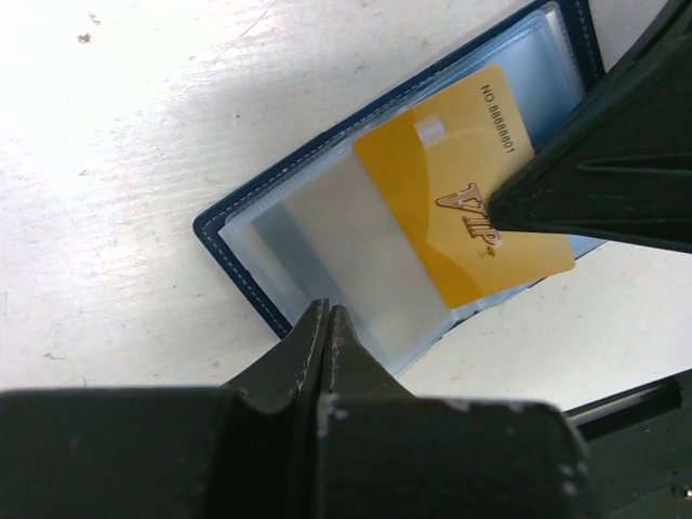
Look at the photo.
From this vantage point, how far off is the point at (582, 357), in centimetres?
22.1
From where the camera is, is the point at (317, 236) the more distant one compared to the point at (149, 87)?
yep
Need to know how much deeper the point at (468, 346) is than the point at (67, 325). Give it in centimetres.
4.7
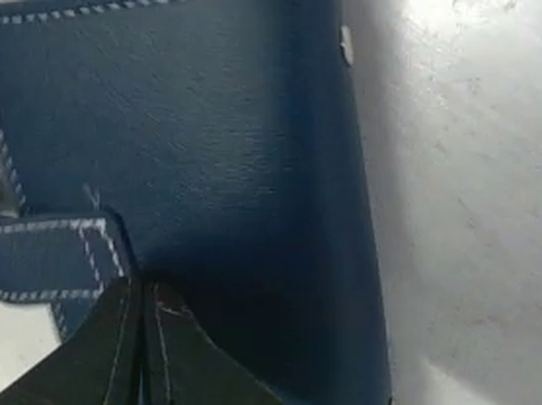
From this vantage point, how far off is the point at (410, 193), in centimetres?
14.0
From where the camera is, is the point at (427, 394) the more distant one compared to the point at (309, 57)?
yep
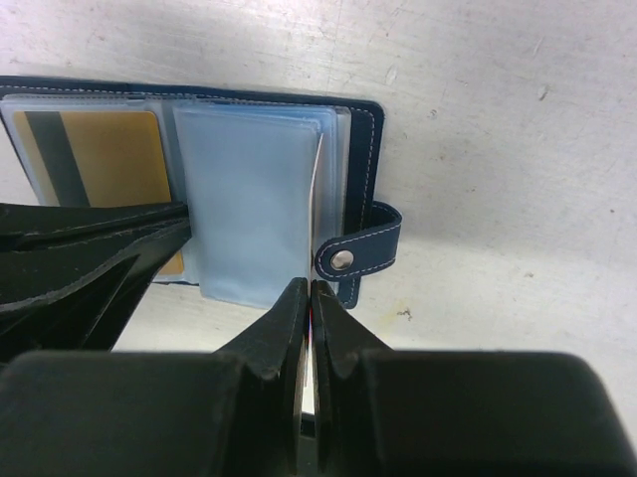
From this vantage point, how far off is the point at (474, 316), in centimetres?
19.5
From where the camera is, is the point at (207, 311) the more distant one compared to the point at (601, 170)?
yep
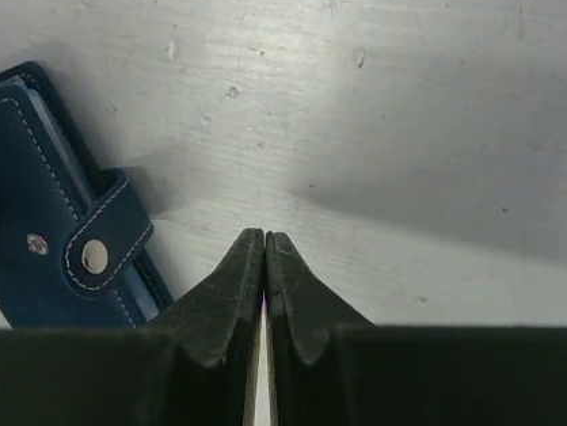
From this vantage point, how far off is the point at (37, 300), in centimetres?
19.7
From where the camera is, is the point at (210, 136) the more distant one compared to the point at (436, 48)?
yep
